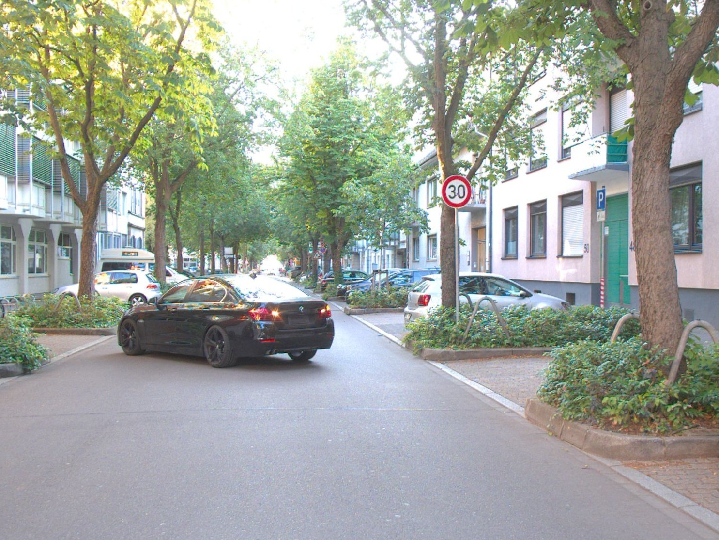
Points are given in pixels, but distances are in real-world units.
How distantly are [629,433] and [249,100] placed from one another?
26.6 meters

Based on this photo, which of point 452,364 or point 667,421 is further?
point 452,364

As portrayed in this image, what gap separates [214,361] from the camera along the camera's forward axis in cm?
1237

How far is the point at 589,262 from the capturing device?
23.2m

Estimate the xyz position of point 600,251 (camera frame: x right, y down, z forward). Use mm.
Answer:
(7164, -524, 23073)

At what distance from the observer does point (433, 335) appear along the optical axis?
14.7 metres

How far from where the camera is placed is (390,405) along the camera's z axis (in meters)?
9.01

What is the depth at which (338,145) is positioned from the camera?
3869 centimetres

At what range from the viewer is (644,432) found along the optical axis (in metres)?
6.73

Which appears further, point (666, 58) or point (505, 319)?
point (505, 319)

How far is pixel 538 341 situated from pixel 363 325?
8.78 meters

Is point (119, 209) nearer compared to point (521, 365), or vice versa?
point (521, 365)

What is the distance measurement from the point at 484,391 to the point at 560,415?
9.18 ft

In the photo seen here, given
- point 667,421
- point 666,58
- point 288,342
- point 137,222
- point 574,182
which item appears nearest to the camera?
point 667,421

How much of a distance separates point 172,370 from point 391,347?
522 cm

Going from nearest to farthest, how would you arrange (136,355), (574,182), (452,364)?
1. (452,364)
2. (136,355)
3. (574,182)

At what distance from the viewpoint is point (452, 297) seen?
15266 mm

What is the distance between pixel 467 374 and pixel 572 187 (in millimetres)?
14335

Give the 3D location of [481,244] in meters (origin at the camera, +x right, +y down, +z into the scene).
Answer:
(5.80, -1.17, 36.95)

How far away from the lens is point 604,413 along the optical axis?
23.5ft

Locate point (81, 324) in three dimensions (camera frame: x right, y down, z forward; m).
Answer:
(-6.77, 1.27, 19.18)

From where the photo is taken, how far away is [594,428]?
689cm

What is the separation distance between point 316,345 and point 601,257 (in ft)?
43.9
